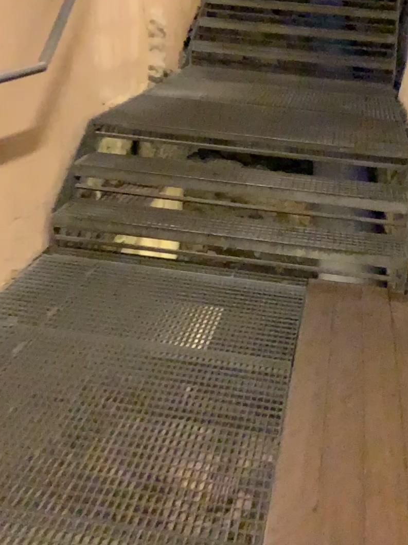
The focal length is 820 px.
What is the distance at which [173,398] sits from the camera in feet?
8.61

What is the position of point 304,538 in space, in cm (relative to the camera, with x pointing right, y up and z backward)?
(25, -65, -203)

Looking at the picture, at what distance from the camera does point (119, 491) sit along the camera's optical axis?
218 centimetres

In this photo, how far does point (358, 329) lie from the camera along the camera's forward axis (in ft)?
10.5

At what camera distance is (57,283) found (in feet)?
11.2

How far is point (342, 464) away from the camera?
232cm

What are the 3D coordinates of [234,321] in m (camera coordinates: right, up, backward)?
(0.12, -0.19, -3.18)

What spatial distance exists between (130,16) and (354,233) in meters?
2.10

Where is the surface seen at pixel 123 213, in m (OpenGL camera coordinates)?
(-0.38, 0.28, -3.90)

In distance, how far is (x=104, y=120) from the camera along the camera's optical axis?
4.24m

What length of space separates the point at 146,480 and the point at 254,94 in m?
3.04

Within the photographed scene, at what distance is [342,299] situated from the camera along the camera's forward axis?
3.46m

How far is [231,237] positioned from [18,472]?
1741 millimetres

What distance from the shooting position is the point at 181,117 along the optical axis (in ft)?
14.2

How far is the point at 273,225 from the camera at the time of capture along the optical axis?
12.3ft
